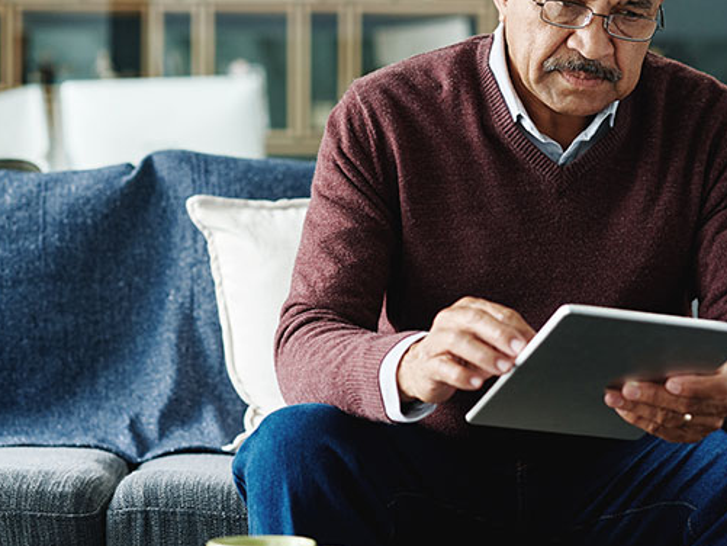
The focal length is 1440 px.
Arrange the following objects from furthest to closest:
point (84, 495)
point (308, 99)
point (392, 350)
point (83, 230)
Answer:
point (308, 99) → point (83, 230) → point (84, 495) → point (392, 350)

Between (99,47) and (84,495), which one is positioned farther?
(99,47)

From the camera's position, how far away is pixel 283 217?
203 cm

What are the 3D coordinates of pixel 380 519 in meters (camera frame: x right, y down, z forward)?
(0.02, 0.24, 1.41)

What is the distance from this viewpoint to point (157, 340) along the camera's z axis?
82.2 inches

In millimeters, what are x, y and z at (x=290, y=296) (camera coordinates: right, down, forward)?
(-80, 26, 1587)

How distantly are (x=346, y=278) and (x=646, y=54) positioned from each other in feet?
1.54

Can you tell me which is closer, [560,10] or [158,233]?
[560,10]

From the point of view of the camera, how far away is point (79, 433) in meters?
2.02

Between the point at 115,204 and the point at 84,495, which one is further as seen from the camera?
the point at 115,204

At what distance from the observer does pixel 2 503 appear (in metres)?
1.67

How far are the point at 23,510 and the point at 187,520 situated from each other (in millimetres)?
191

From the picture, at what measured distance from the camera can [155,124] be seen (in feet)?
8.52

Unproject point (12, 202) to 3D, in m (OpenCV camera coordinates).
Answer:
(-0.52, -0.10, 2.12)

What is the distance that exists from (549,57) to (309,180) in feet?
2.09

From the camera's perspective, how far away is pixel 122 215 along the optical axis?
2137 mm

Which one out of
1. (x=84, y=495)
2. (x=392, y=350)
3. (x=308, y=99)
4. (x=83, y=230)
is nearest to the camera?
(x=392, y=350)

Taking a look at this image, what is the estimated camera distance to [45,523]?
65.5 inches

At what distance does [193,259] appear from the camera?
2099mm

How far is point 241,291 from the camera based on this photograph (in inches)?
78.2

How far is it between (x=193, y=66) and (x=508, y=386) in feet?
12.8

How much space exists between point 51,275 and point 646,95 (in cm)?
90

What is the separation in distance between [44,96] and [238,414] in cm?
311
